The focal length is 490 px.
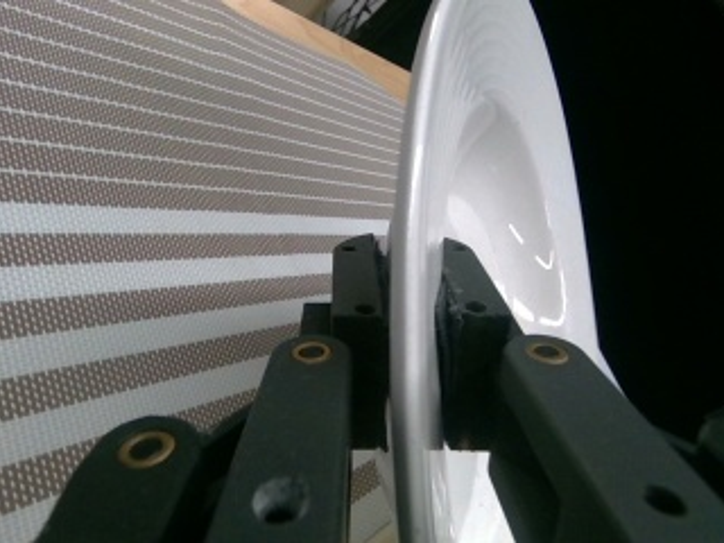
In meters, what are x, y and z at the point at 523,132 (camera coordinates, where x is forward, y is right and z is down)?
(0.192, 0.063, -0.054)

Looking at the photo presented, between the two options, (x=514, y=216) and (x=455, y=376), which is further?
(x=514, y=216)

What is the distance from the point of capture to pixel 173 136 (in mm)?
219

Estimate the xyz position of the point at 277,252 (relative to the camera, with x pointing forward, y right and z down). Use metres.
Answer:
(0.235, -0.041, -0.009)

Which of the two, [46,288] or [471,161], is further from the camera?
[471,161]

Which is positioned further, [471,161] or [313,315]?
[471,161]

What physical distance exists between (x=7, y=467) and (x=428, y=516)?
11.4 centimetres

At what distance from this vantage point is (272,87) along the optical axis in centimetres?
30.0

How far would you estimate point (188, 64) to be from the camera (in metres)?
0.251

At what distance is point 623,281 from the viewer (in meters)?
1.124

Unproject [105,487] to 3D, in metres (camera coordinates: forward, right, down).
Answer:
(0.054, -0.029, 0.024)

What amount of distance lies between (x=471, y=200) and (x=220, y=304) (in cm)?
10.7

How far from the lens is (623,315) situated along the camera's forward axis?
1.129 meters

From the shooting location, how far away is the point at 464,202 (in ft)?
0.605

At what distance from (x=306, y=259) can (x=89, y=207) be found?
104 mm

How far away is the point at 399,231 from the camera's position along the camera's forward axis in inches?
3.23

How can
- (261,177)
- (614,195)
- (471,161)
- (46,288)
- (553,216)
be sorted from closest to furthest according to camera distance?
1. (46,288)
2. (471,161)
3. (553,216)
4. (261,177)
5. (614,195)

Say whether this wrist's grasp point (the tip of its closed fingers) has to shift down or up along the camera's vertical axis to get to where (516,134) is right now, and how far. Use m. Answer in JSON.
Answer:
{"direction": "up", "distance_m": 0.060}

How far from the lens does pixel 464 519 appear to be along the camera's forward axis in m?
0.124

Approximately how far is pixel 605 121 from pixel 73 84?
1169mm

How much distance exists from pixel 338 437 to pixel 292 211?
0.208m

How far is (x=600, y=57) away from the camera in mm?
1115

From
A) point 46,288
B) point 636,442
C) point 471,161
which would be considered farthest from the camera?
point 471,161

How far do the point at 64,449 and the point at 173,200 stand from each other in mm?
105

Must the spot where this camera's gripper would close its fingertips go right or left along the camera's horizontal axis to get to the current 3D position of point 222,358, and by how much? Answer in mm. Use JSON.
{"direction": "left", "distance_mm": 59}

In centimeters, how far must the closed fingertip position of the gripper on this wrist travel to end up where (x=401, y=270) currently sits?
3.4

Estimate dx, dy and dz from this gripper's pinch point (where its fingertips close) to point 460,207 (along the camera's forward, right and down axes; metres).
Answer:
(0.068, 0.030, -0.031)
